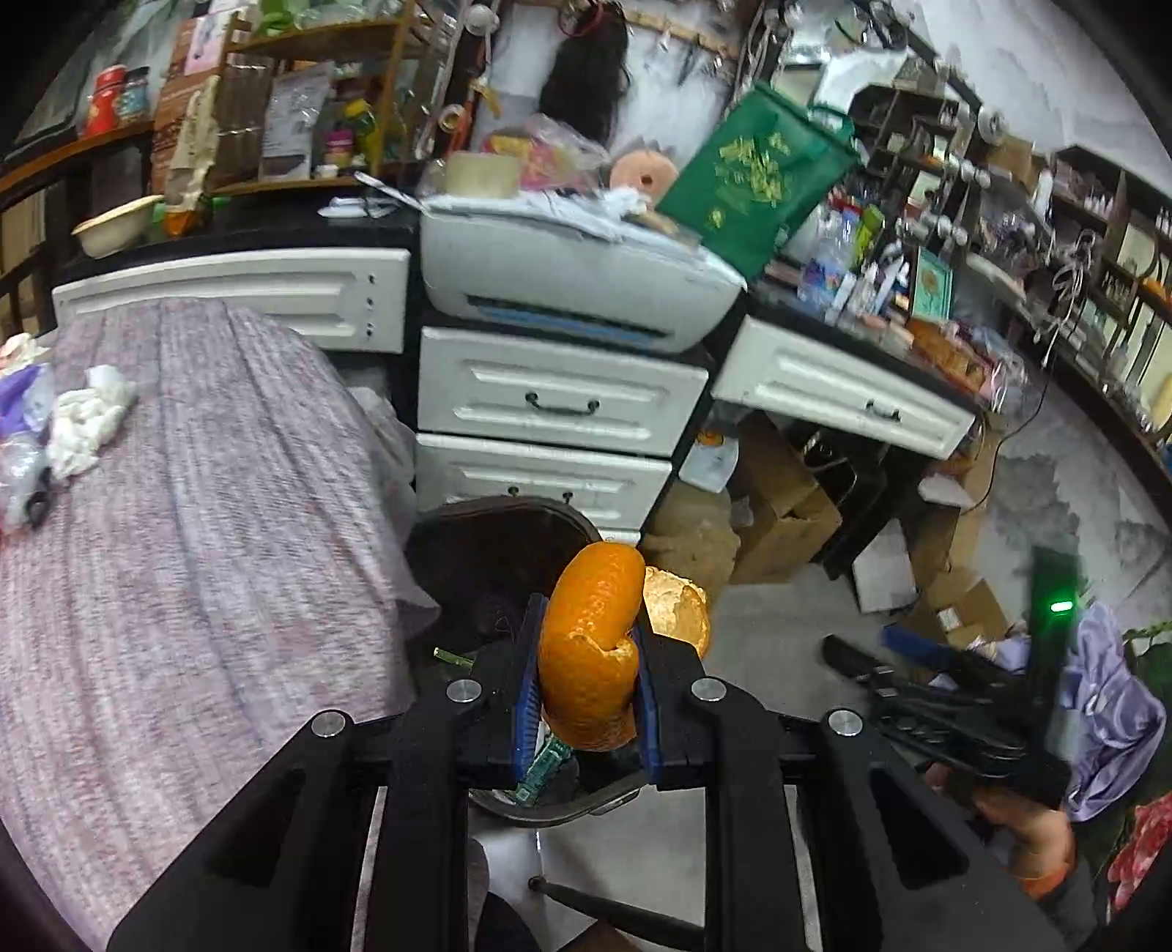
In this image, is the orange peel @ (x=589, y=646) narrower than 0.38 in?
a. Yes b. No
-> b
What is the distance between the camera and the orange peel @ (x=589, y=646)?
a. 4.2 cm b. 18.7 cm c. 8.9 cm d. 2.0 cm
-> c
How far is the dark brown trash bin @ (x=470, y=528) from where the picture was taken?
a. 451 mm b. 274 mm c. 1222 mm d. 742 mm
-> a
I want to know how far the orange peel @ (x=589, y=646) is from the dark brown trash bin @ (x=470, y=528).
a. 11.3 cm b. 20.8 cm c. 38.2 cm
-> c
